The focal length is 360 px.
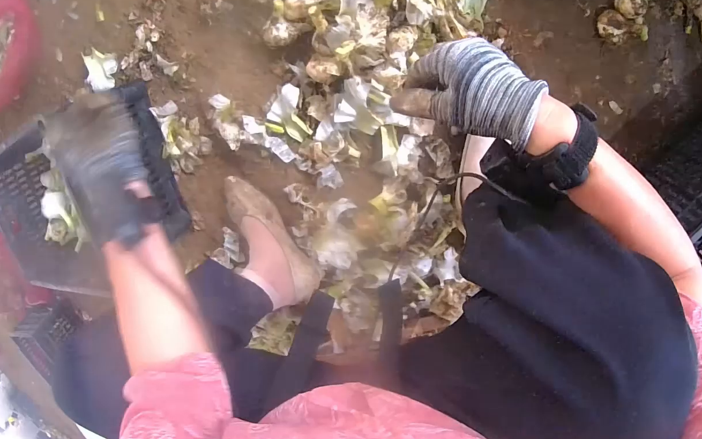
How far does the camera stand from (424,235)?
0.54m

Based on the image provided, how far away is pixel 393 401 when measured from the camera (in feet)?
0.72

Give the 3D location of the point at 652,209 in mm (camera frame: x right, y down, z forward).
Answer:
(226, -4, 197)

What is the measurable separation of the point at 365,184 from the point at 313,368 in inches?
11.42

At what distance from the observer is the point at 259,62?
18.64 inches

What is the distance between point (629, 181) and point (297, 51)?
1.440 ft

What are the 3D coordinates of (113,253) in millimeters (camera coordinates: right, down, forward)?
(-212, 33, 266)

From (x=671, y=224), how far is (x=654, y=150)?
1.174 feet

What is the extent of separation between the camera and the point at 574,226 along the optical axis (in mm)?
227

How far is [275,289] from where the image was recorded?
0.51 m

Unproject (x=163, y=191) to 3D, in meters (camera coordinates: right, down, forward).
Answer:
(-0.326, -0.045, 0.555)

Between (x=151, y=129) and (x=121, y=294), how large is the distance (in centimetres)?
35.6

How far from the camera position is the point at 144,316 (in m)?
0.27

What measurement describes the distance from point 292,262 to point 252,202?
0.11 meters

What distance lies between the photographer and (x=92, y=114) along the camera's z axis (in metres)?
0.30

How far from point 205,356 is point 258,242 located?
0.828 feet

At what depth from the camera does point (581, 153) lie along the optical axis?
0.20 m

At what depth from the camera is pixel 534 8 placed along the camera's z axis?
377 millimetres
